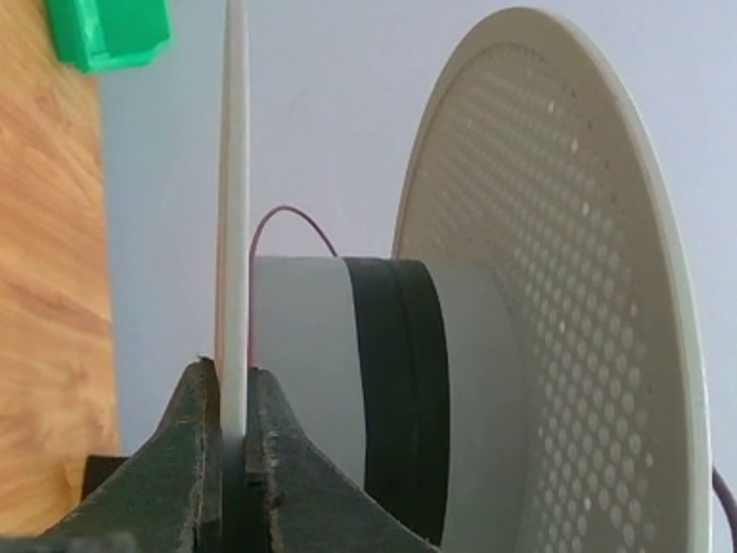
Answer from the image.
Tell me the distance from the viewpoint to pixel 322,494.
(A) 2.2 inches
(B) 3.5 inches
(B) 3.5 inches
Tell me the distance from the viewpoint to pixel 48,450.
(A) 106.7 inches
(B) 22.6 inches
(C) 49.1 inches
(B) 22.6 inches
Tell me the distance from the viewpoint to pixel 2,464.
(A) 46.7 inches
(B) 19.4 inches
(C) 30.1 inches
(B) 19.4 inches
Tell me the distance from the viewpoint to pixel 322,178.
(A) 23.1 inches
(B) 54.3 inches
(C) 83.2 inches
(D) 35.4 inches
(D) 35.4 inches
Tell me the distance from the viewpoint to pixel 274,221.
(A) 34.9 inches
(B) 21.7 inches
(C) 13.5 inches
(A) 34.9 inches
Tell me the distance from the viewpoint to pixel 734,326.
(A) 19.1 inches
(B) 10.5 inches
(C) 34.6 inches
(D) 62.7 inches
(C) 34.6 inches
